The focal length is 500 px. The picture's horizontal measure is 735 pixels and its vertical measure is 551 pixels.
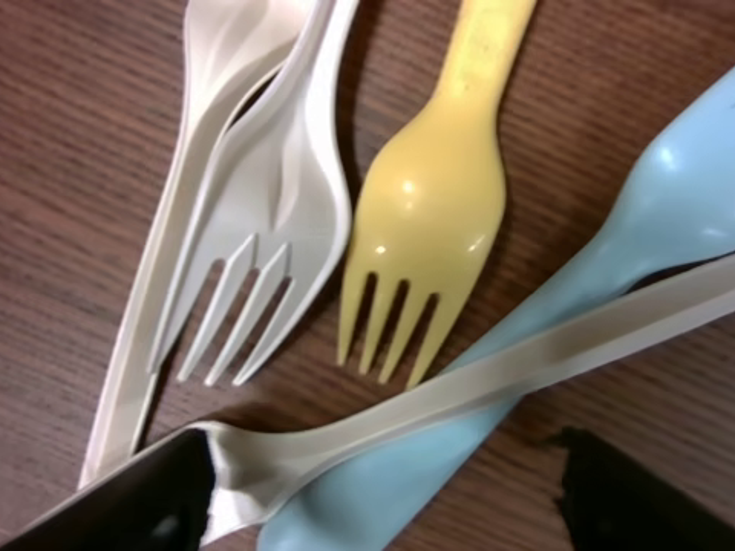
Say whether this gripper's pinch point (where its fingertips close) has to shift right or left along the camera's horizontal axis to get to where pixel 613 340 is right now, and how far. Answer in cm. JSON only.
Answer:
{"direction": "right", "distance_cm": 4.7}

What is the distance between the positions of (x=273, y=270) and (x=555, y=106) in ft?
0.212

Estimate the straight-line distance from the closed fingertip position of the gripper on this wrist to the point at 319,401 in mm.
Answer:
22

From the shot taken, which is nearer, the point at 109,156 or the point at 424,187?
the point at 424,187

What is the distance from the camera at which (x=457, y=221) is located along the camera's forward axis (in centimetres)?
9.1

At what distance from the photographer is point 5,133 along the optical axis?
0.371 feet

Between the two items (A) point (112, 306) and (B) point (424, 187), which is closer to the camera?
(B) point (424, 187)

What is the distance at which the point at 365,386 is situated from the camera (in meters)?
0.109

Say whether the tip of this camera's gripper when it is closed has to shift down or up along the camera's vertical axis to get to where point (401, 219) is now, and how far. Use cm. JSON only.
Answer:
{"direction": "up", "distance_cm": 4.4}

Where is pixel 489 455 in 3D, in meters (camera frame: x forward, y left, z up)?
(0.107, -0.027, -0.039)

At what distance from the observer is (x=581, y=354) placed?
10.0 centimetres

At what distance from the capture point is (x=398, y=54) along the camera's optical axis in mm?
99

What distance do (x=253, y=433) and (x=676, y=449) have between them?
0.302 feet

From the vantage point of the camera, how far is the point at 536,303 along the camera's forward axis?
101mm

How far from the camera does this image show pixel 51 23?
0.356 feet

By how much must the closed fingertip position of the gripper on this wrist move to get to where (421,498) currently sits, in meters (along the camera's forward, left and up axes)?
(0.013, -0.008, -0.015)

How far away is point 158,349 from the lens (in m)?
0.113

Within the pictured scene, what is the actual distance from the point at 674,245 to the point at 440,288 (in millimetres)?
45

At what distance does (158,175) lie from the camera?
4.31 inches

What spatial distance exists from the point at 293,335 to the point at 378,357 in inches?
0.76

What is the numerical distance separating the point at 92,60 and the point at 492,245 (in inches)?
3.68

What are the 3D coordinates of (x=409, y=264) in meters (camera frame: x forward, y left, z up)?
(0.094, -0.008, 0.002)

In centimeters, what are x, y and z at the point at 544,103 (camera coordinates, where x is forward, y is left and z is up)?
(9.7, -3.5, 3.4)
